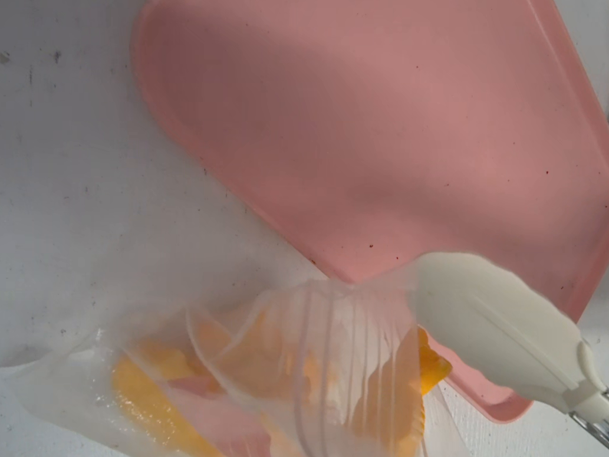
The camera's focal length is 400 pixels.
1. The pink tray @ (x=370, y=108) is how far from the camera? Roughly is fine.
It's roughly 9 inches from the lens.
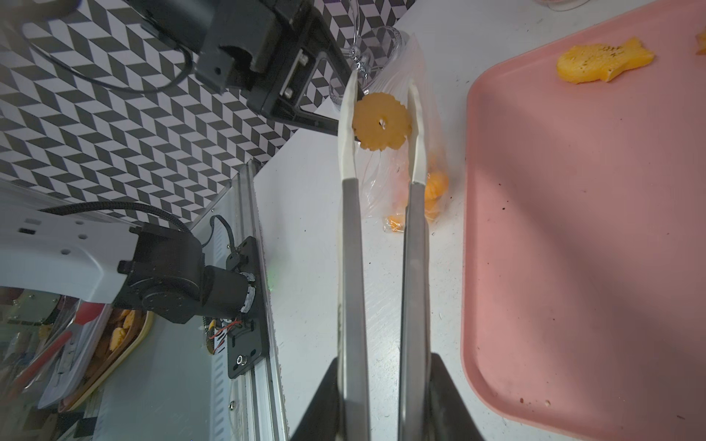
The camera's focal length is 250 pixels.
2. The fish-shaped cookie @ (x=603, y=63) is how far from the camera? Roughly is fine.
It's roughly 8 inches from the lens.
